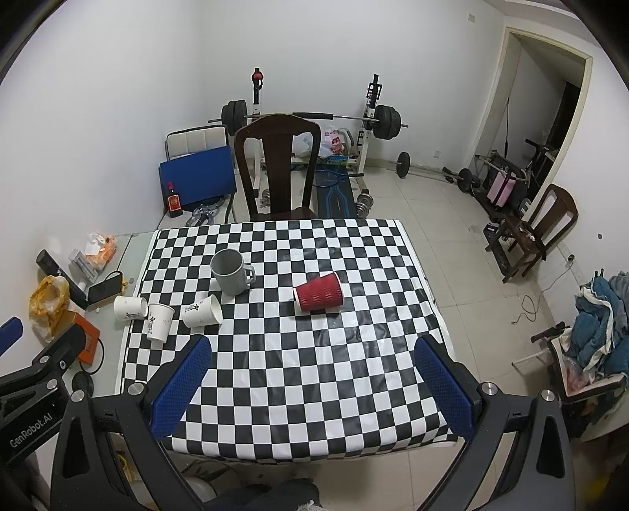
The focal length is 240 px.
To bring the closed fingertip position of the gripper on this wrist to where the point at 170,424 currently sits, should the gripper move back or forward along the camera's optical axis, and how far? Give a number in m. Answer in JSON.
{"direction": "back", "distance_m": 0.066}

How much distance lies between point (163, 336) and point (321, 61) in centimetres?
223.8

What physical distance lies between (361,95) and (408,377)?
7.481 feet

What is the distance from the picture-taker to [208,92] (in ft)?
5.250

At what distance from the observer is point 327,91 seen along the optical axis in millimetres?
1765

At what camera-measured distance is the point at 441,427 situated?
0.411 metres

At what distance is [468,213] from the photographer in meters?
2.141

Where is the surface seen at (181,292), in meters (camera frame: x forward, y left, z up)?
(0.583, 0.357, -0.070)

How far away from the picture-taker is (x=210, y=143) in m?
1.152

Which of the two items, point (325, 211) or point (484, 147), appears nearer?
point (325, 211)

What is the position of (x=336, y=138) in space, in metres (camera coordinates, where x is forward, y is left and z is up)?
(1.831, -0.196, 1.081)

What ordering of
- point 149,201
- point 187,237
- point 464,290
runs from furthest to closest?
point 464,290 → point 149,201 → point 187,237

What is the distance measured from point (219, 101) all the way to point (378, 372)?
2329 millimetres

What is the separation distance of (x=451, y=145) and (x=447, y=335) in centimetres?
263.1

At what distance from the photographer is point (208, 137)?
113.1cm

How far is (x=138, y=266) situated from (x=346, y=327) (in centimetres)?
65.3

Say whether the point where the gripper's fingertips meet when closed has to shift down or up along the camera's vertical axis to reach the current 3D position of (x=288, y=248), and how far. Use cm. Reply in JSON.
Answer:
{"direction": "up", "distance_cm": 9.1}

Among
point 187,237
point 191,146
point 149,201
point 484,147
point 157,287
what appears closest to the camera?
point 157,287

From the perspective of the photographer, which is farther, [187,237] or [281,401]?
[187,237]

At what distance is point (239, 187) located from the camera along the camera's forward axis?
5.445 ft

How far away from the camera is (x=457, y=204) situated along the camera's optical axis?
2.213m

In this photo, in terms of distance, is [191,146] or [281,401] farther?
[191,146]

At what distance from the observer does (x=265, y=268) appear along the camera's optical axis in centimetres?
65.3

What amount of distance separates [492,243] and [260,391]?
2.246m

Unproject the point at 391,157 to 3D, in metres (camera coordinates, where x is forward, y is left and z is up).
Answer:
(2.380, -0.857, 1.198)

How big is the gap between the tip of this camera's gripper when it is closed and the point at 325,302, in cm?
41.8

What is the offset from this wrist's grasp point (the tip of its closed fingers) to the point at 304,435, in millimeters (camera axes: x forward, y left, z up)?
(272, 19, -302)
